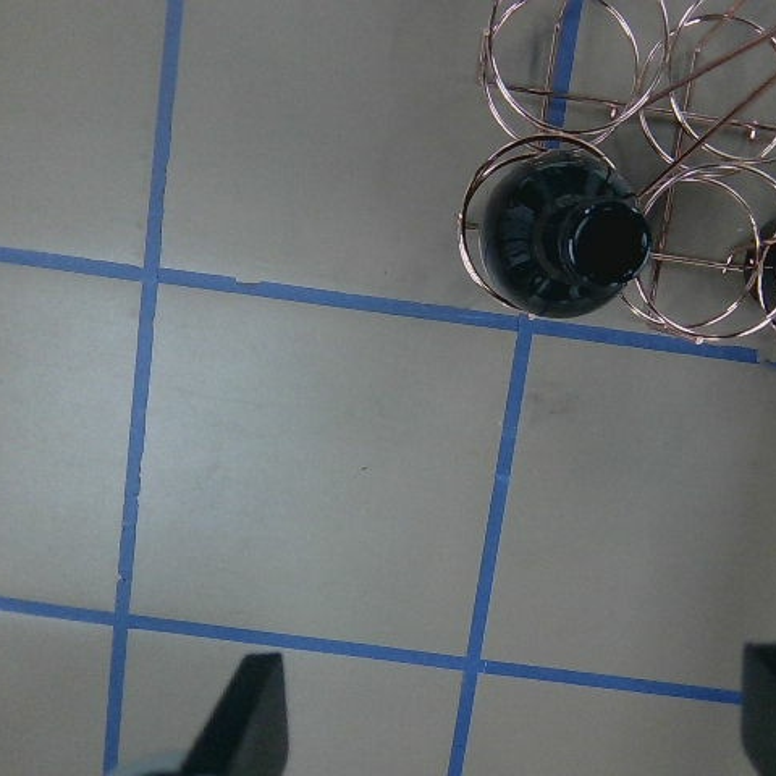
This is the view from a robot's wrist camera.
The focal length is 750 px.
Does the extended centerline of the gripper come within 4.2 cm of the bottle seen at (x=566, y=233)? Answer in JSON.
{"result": false}
